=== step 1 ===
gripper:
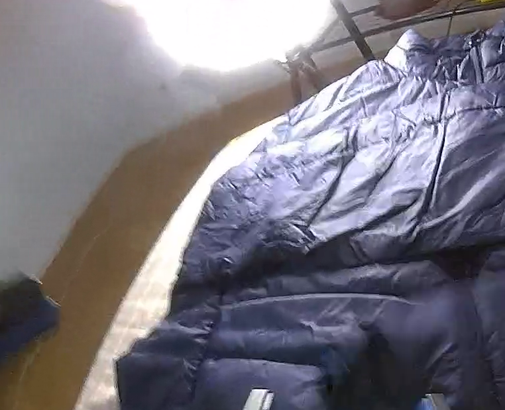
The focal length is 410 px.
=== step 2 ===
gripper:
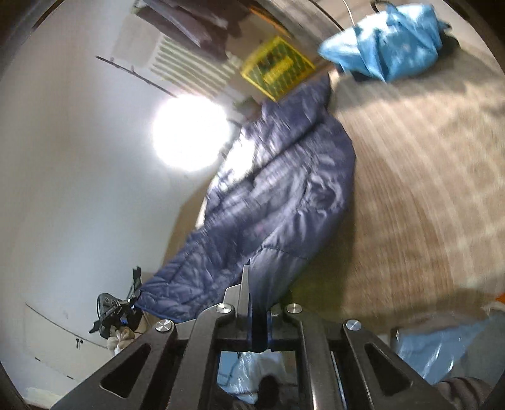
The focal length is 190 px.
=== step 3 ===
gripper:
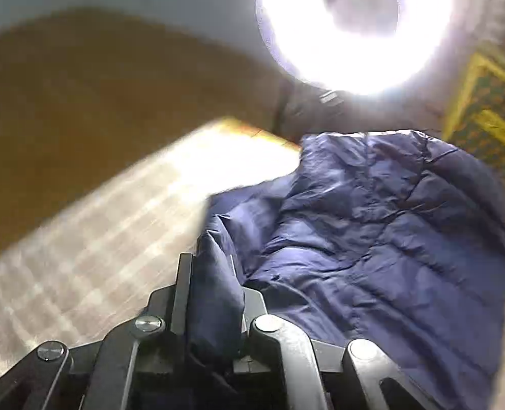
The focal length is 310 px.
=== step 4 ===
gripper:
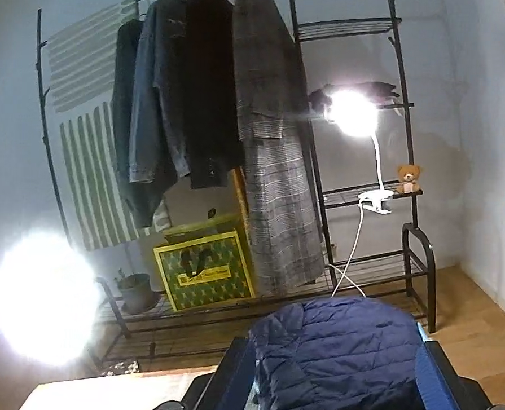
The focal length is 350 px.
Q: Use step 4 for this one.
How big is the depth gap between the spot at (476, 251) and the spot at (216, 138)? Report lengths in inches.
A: 15.3
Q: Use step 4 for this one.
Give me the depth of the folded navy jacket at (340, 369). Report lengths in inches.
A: 19.9
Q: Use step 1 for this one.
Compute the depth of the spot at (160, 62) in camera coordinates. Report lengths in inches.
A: 82.6
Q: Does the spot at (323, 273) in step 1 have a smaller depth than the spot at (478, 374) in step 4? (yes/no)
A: yes
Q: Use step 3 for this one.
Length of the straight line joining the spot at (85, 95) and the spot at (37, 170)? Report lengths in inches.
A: 16.1
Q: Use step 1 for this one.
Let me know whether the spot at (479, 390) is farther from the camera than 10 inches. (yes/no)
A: no
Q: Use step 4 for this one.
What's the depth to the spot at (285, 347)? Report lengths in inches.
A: 23.8
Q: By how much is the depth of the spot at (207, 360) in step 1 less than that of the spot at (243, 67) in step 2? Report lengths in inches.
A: 24.9
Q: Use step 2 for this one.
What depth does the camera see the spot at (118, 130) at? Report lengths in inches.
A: 70.1
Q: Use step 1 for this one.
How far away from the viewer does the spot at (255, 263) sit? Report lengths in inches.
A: 12.9
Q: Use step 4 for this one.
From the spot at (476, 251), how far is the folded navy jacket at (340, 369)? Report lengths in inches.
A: 49.4
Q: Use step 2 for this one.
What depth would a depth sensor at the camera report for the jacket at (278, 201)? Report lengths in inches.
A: 13.3
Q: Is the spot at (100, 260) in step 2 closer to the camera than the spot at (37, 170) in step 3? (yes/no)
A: no
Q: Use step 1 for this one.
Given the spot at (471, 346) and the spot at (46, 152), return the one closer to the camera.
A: spot at (471, 346)
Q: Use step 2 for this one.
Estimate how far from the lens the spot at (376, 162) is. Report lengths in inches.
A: 8.9
